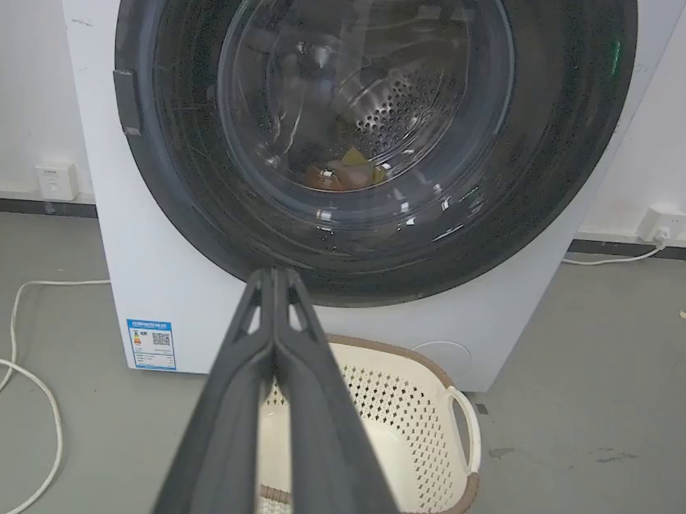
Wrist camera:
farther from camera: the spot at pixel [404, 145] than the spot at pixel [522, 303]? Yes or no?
No.

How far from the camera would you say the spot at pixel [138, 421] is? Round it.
Around 59 cm.

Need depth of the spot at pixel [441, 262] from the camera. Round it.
Around 51 cm.

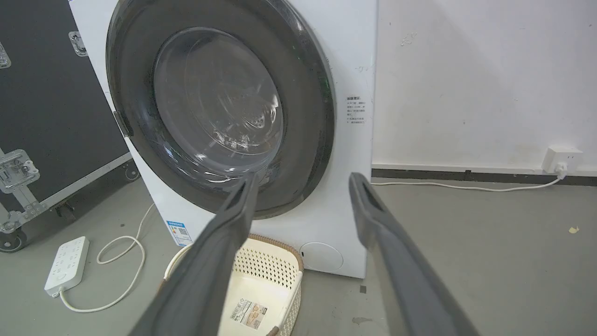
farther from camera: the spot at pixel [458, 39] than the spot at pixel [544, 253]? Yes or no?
Yes.

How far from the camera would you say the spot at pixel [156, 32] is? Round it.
Around 40 cm.

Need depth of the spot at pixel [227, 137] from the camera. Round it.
Around 53 cm.

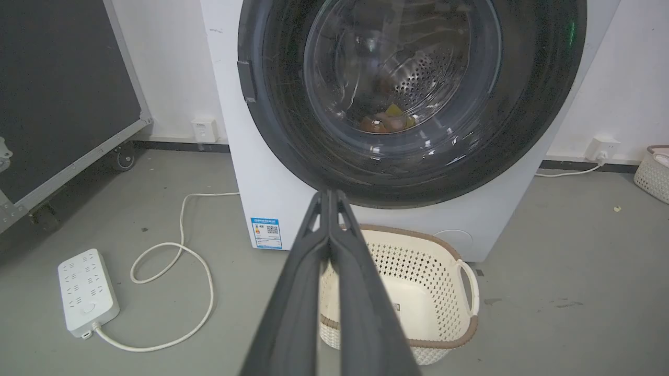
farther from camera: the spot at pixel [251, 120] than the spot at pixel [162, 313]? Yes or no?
No.

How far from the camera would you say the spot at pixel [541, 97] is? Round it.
Around 38 cm.

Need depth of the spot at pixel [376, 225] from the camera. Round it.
Around 60 cm.

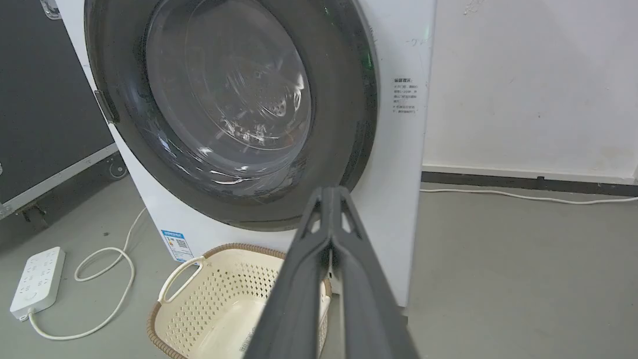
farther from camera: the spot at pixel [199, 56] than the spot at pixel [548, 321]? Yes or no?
No.

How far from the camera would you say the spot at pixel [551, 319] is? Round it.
Around 57 cm.

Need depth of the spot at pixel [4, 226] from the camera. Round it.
Around 109 cm.

